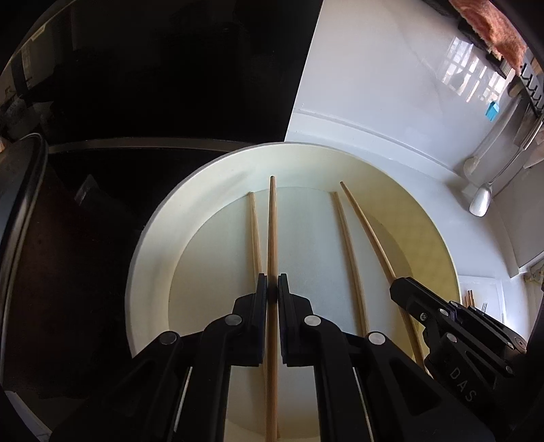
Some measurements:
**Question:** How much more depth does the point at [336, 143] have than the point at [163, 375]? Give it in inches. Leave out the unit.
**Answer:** 11.7

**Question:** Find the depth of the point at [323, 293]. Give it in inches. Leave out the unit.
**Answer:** 7.1

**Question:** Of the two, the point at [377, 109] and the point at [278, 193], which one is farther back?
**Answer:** point at [377, 109]

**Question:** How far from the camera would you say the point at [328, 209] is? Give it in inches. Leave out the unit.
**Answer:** 9.0

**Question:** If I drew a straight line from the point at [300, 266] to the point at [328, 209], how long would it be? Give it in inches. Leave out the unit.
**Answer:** 3.0

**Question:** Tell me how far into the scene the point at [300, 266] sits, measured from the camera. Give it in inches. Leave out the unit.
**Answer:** 7.5

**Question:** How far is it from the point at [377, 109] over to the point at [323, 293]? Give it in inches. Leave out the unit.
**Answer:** 12.6

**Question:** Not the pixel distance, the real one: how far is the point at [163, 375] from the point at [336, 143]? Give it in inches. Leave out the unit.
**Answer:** 15.3

